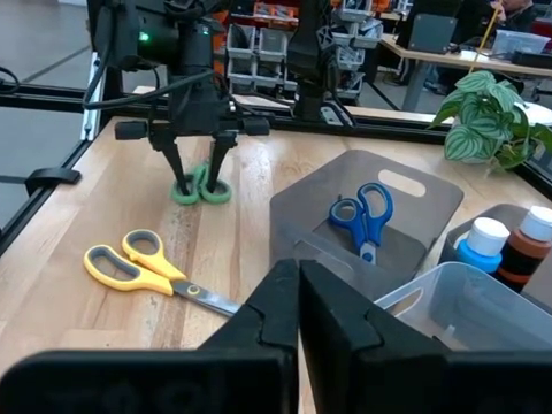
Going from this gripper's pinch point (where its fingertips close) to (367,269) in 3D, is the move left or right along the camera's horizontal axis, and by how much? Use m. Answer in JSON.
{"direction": "right", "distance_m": 0.066}

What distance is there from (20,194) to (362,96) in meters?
3.037

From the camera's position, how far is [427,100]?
3.054 meters

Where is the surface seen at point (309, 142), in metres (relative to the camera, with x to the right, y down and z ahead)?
(0.060, -0.116, 0.665)

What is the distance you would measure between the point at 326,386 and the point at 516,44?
276.4cm

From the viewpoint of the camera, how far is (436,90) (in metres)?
3.211

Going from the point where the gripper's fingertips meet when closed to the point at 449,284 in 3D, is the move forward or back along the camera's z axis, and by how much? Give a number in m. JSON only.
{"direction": "forward", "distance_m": 0.213}

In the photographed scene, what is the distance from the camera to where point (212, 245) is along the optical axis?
1.311 ft

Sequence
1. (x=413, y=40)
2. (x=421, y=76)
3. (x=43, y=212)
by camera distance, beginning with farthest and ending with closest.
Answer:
(x=421, y=76), (x=413, y=40), (x=43, y=212)

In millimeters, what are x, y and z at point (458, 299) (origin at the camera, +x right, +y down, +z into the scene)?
(155, 79, 323)

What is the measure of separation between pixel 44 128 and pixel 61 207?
2.503 metres

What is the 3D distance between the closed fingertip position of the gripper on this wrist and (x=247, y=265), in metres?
0.279

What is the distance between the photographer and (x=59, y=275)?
1.094 feet

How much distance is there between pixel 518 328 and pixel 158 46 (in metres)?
0.410

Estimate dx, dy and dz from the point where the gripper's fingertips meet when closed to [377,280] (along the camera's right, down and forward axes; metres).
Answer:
(0.074, 0.038, 0.182)

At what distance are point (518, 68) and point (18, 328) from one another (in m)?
2.519

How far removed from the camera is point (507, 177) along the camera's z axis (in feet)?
2.106

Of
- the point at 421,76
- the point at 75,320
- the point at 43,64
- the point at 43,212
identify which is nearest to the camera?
the point at 75,320

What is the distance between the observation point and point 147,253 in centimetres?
37.4

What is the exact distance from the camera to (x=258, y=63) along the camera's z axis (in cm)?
244.5

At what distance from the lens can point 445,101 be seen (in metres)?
0.651

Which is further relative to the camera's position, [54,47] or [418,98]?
[54,47]

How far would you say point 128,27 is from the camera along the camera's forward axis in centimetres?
35.4

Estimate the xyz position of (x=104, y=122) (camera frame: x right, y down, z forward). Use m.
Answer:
(-0.292, -0.144, 0.611)

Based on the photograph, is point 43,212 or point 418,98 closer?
point 43,212

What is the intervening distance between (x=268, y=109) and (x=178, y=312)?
0.501 metres

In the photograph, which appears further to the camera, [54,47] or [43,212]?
[54,47]
